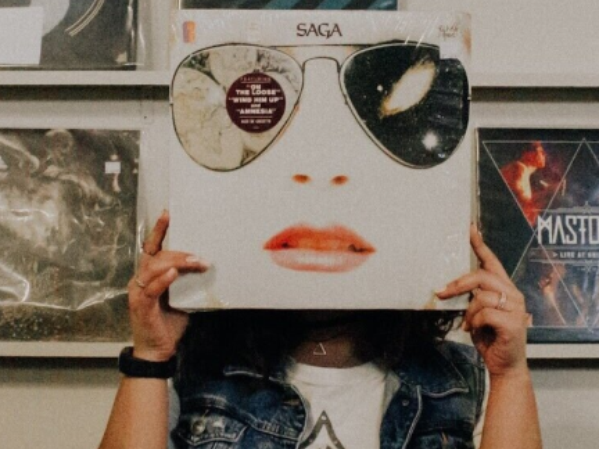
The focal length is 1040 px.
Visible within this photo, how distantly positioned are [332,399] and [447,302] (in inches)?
8.3

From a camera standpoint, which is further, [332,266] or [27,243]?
[27,243]

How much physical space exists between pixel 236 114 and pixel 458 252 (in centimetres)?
28

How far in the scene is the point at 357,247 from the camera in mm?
1105

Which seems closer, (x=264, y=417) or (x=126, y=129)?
(x=264, y=417)

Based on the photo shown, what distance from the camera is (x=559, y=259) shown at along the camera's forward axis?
1794 mm

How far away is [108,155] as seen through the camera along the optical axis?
1.87 m

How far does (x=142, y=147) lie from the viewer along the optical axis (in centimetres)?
188

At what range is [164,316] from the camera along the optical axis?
1.18 metres

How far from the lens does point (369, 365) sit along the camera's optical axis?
4.17ft

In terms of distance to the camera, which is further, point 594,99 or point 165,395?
point 594,99

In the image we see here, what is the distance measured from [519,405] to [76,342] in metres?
0.88

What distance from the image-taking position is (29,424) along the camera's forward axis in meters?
1.84

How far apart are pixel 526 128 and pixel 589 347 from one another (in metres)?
0.41

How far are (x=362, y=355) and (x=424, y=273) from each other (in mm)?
204

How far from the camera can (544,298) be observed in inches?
69.9

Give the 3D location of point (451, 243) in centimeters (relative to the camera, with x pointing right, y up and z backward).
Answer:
(16, -2, -111)

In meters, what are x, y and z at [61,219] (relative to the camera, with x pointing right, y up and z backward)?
(-0.42, 0.01, -1.86)

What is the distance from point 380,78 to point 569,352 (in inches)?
32.1

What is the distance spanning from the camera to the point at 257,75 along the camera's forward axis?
1.11 metres

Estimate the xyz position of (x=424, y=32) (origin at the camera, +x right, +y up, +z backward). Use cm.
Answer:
(14, 20, -112)
